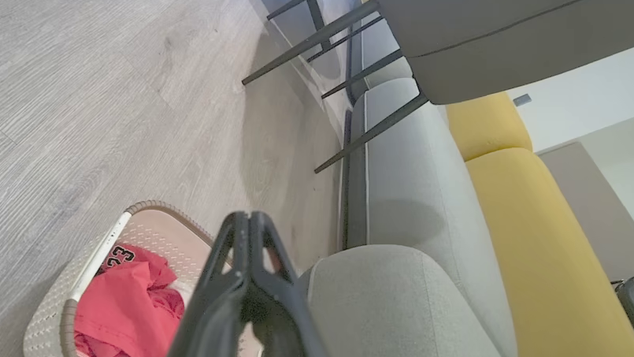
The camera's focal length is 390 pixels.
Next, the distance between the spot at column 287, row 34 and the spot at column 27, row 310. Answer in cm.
132cm.
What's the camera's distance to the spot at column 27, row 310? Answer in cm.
41cm.
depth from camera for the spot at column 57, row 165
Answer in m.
0.51m.
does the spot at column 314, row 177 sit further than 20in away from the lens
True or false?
True.
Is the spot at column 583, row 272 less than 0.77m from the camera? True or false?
False.
